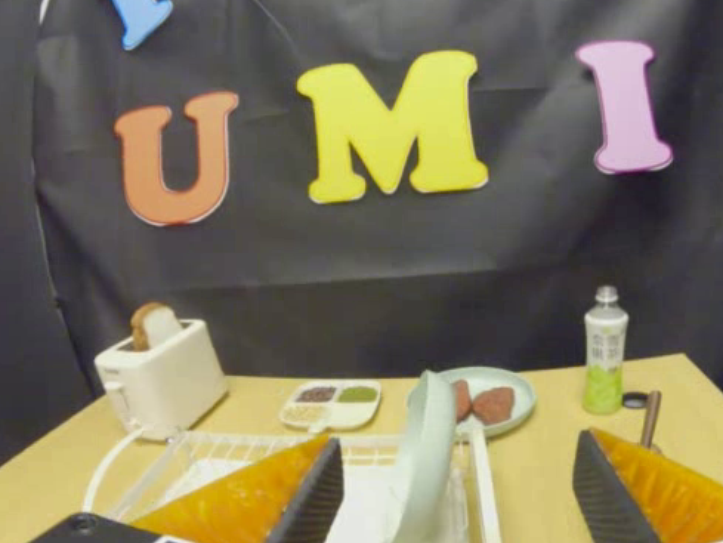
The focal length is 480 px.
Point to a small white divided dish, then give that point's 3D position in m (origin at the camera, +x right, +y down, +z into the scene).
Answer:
[331,401], at (-0.056, 0.245, 0.763)

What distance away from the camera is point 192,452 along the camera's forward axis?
60.2cm

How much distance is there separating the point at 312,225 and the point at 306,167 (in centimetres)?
13.0

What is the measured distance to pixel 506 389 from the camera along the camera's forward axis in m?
0.702

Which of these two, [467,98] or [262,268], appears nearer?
[467,98]

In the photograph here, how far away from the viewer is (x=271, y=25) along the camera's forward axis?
0.850 meters

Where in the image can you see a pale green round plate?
[423,465]

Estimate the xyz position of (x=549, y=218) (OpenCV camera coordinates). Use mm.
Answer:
(346, -114, 833)

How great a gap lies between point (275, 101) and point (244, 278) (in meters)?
0.415

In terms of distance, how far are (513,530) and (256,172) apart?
0.829 meters

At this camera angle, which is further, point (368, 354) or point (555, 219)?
point (368, 354)

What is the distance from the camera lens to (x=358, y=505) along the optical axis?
1.586 feet

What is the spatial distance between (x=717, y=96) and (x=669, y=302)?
512 millimetres

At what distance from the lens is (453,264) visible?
898mm

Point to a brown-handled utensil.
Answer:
(649, 420)

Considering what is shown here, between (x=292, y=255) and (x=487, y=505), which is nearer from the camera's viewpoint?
(x=487, y=505)

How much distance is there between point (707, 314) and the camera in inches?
31.24

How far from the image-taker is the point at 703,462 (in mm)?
423

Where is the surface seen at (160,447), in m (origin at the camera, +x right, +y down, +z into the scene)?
(-0.322, 0.303, 0.636)

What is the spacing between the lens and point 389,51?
2.720ft

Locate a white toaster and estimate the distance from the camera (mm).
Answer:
(161,378), 665 mm

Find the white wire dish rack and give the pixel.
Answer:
(200, 457)
